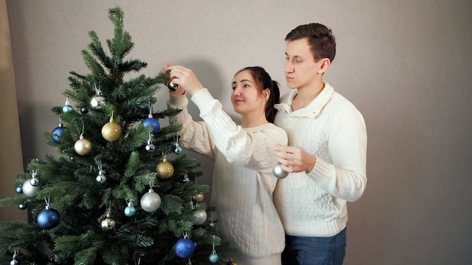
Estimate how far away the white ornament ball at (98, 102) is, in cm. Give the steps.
Edges: (90, 102), (105, 101)
Real span: about 4.3 cm
Span in the image = sqrt((105 - 90)^2 + (102 - 101)^2) = 15 px
Focal length: about 330 px
Distance from the camera = focal length * real span / span in the image = 330 * 4.3 / 15 = 94.6 cm
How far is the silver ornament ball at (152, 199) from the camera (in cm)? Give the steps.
Edges: (143, 209), (158, 194)
Real span: about 5.9 cm
Span in the image = sqrt((158 - 143)^2 + (209 - 194)^2) = 21 px
Distance from the camera = focal length * real span / span in the image = 330 * 5.9 / 21 = 92.7 cm
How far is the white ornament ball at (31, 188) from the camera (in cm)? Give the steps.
Edges: (23, 182), (36, 195)
Real span: about 5.0 cm
Span in the image = sqrt((36 - 23)^2 + (195 - 182)^2) = 18 px
Distance from the camera = focal length * real span / span in the image = 330 * 5.0 / 18 = 91.7 cm
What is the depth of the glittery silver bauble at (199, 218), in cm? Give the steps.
Edges: (200, 210), (200, 224)
Real span: about 4.5 cm
Span in the image = 224 - 210 = 14 px
Distance from the camera = focal length * real span / span in the image = 330 * 4.5 / 14 = 106.1 cm
